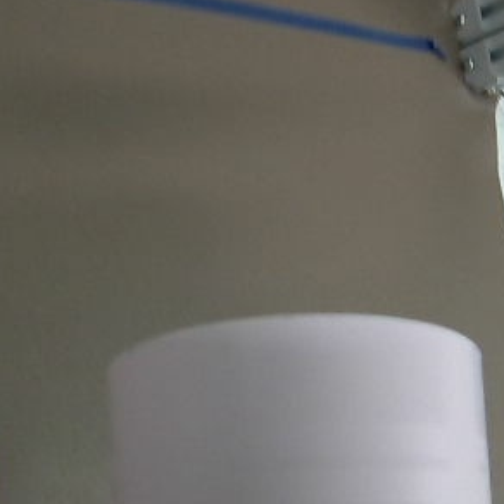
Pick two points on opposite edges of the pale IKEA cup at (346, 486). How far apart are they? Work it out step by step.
Actual size ≈ 6.0 cm
Edge pixels: (118, 498), (487, 480)
Size in the image = sqrt((487 - 118)^2 + (498 - 480)^2) = 369 px
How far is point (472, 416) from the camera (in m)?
0.13
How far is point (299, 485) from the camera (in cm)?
11.4
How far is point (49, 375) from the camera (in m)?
0.33
